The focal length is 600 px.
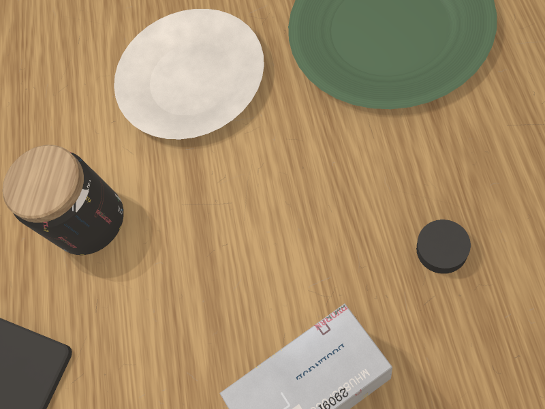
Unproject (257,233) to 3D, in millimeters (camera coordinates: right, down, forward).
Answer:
(-16, 31, 645)

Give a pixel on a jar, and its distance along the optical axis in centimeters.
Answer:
[63, 200], 57.0 centimeters

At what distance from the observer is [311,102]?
2.286 ft

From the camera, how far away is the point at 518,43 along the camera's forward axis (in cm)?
68.2

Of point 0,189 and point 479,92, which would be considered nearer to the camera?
point 479,92

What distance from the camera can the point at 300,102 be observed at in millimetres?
699

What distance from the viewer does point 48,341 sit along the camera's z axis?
0.624 m

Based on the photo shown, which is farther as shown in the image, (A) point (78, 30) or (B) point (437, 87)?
(A) point (78, 30)

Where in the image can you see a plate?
(189,73)

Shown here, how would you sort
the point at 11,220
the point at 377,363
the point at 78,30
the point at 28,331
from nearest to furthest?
the point at 377,363
the point at 28,331
the point at 11,220
the point at 78,30

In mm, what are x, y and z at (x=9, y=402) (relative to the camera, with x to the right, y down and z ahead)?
(-266, 200, 606)

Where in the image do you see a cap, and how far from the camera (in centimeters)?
[443, 246], 58.7 centimeters

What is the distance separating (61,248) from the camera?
25.81 inches

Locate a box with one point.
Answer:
(315, 369)

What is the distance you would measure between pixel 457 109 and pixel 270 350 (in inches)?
13.04

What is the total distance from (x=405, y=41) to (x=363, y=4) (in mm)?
76

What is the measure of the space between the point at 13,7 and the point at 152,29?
0.230 m

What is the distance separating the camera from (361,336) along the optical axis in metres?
0.504

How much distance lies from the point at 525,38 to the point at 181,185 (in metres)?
0.427

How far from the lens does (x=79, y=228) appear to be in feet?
1.989

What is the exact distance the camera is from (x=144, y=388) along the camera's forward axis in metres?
0.601
